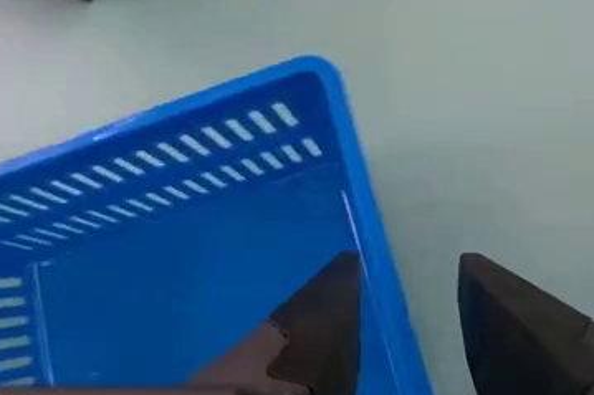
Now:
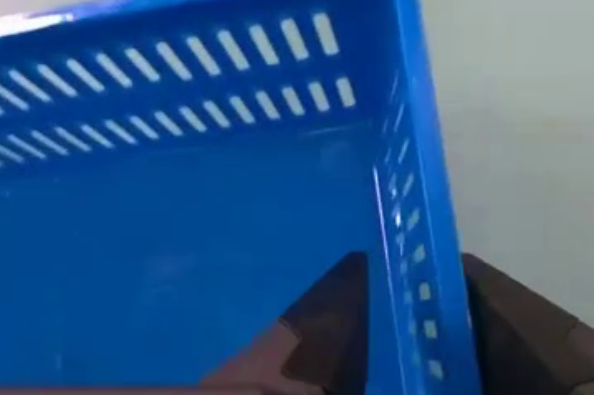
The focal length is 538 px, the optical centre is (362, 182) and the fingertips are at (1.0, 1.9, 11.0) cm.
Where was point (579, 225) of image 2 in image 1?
[507, 230]
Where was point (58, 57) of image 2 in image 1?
[83, 166]
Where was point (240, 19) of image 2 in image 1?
[218, 117]
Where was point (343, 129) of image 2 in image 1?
[317, 171]
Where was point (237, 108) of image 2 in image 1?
[228, 172]
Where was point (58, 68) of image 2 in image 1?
[88, 172]
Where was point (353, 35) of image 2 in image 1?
[305, 111]
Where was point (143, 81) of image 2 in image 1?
[152, 169]
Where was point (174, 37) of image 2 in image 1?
[171, 137]
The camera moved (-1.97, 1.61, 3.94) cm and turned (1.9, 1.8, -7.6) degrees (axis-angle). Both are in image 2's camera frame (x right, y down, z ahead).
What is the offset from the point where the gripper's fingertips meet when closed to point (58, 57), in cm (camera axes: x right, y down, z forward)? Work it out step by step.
Same point in image 1: (83, 166)
Lens distortion: small
Without the rotation = (83, 166) rotated by (-1.9, -1.8, 7.6) degrees = (65, 145)
Shift in y = 145 − 57 = 88 px
Pixels from centre = 145 − 182 = -37 px
Depth = (focal length × move down − pixels from centre × move ahead) / shift = (538 × 1.61 − (-37) × 3.94) / 88 = (866.18 − (-145.78)) / 88 = 1011.96 / 88 = 11.5 cm
Right of the camera = (x − centre x) × depth / focal length = (58 − 362) × 11.5 / 538 = -6.5 cm
Down from the camera = (y − centre y) × depth / focal length = (57 − 182) × 11.5 / 538 = -2.7 cm
From the fingertips = (right, down, depth) − fingertips = (-6.5, -2.7, 11.5) − (1.0, 1.9, 11.0) = (-7.5, -4.6, 0.5) cm
Between the fingers? no
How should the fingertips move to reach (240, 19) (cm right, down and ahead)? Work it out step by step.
Same point in image 1: (218, 117)
Lens distortion: small
Without the rotation = (218, 117) rotated by (-1.9, -1.8, 7.6) degrees = (209, 115)
Shift in y = 115 − 19 = 96 px
Pixels from centre = 115 − 182 = -67 px
Depth = (focal length × move down − pixels from centre × move ahead) / shift = (538 × 1.61 − (-67) × 3.94) / 96 = (866.18 − (-263.98)) / 96 = 1130.16 / 96 = 11.8 cm
Right of the camera = (x − centre x) × depth / focal length = (240 − 362) × 11.8 / 538 = -2.7 cm
Down from the camera = (y − centre y) × depth / focal length = (19 − 182) × 11.8 / 538 = -3.6 cm
From the fingertips = (right, down, depth) − fingertips = (-2.7, -3.6, 11.8) − (1.0, 1.9, 11.0) = (-3.7, -5.5, 0.8) cm
Between the fingers? no
